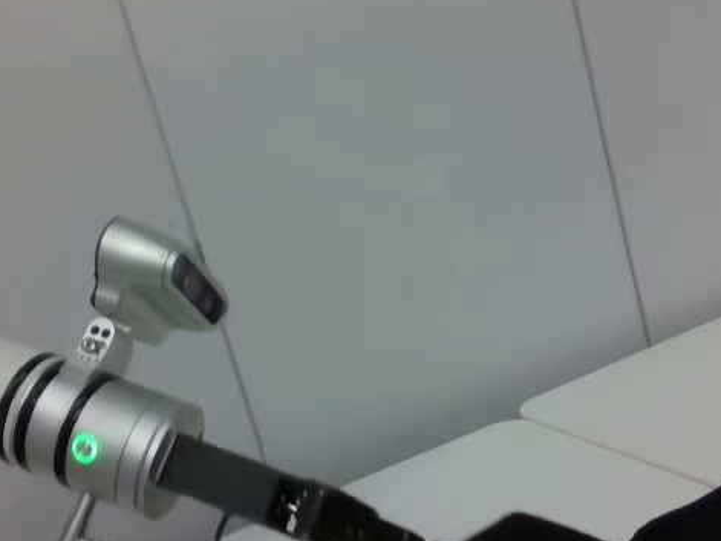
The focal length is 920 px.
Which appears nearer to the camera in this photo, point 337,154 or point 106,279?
point 106,279

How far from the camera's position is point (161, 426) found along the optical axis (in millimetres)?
444

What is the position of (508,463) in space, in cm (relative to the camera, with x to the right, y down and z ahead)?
(11.7, 15.2, 73.6)

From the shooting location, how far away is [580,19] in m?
0.867

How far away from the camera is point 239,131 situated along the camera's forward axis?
76.7cm

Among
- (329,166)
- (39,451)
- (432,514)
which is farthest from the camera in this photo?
(329,166)

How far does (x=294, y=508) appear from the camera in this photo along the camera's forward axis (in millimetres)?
434

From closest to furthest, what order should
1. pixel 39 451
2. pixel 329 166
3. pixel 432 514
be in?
pixel 39 451 → pixel 432 514 → pixel 329 166

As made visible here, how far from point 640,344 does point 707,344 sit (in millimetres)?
77

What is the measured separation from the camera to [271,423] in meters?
0.805

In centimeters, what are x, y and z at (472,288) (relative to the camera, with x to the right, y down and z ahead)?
(10.3, 1.7, 86.0)

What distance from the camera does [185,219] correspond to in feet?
2.492

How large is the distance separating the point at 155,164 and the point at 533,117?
0.349 meters

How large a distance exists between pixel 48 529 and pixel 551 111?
1.866ft

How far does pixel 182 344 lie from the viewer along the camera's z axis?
2.525 feet

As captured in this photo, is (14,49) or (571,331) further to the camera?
(571,331)

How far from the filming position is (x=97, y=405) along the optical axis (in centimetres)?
44.8

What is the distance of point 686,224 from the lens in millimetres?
938

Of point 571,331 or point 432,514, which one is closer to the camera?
point 432,514

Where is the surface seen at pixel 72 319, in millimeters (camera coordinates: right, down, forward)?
(-230, 39, 736)

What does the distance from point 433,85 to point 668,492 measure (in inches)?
15.50

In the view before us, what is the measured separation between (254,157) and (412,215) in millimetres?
153

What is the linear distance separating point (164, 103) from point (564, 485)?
16.70 inches
